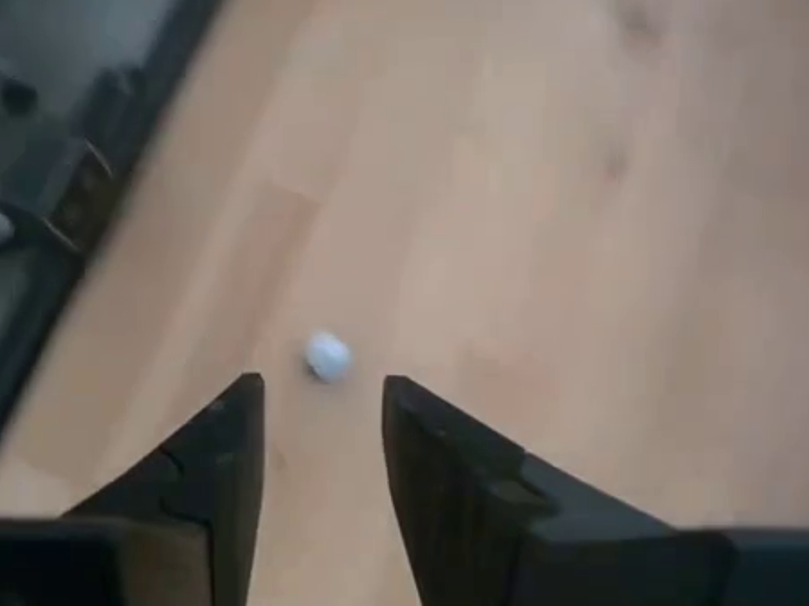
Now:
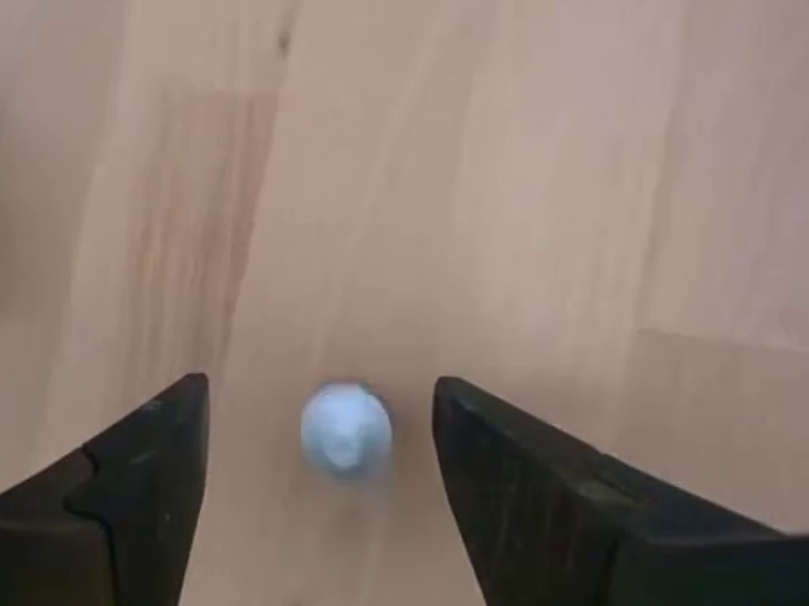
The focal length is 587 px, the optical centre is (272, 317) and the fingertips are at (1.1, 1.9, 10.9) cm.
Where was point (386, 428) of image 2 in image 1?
[348, 362]
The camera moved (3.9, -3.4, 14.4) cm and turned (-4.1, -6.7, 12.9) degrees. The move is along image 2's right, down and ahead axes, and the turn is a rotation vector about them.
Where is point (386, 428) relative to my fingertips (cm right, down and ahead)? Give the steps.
In image 1: (348, 362)
Lens distortion: small
Corrected for the turn = (348, 362) rotated by (4.1, 6.7, -12.9) degrees = (422, 294)
Parallax in y = 294 − 428 = -134 px
Pixels from centre = 294 − 317 = -23 px
Depth = (focal length × move down − pixels from centre × move ahead) ÷ parallax = (587 × (-3.4) − (-23) × 14.4) ÷ (-134) = (-1995.8 − (-331.2)) ÷ (-134) = -1664.6 ÷ (-134) = 12.4 cm
Right of the camera = (x − centre x) × depth ÷ focal length = (386 − 272) × 12.4 ÷ 587 = 2.4 cm
Down from the camera = (y − centre y) × depth ÷ focal length = (428 − 317) × 12.4 ÷ 587 = 2.3 cm
From the fingertips = (right, down, depth) − fingertips = (2.4, 2.3, 12.4) − (1.1, 1.9, 10.9) = (1.3, 0.4, 1.5) cm
Would the fingertips close on that exact spot? maybe
